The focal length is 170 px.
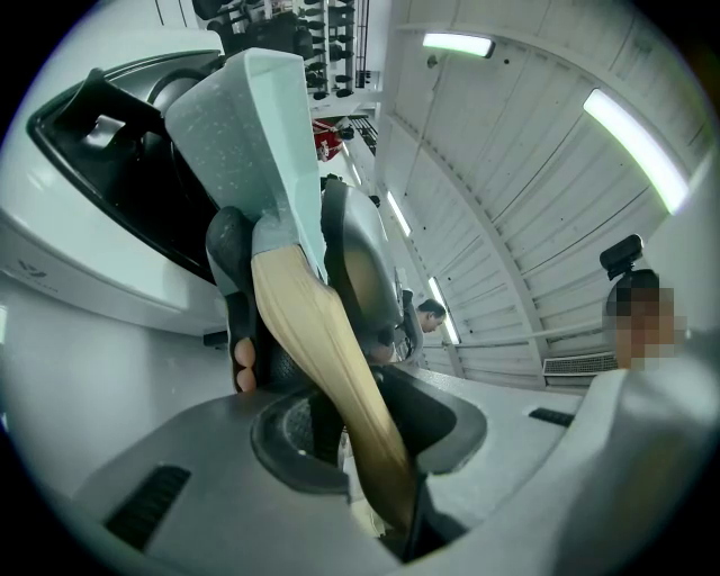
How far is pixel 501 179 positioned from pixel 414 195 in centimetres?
191.4

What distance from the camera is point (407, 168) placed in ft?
9.510

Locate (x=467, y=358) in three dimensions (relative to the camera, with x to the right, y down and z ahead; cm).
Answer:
(195.5, 137.1, 274.4)

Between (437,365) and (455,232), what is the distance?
11.028 feet

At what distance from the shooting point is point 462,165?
1791 millimetres

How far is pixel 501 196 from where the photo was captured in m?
1.449

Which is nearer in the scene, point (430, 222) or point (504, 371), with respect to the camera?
point (504, 371)

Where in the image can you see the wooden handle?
(326, 370)

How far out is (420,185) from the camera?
2.801 meters

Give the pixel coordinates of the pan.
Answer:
(253, 124)

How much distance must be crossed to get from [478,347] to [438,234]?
206.6 centimetres

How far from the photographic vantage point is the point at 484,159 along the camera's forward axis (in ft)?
4.765

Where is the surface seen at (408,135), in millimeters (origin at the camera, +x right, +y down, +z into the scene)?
(814, -2659, 2374)

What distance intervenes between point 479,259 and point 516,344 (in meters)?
1.242

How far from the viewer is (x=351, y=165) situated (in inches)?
188.66

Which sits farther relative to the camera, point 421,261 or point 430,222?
point 421,261

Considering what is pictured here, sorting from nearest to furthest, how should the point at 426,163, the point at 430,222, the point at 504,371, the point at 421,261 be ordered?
the point at 504,371 < the point at 426,163 < the point at 430,222 < the point at 421,261

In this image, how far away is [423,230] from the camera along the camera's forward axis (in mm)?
3241

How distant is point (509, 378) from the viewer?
5.898 ft
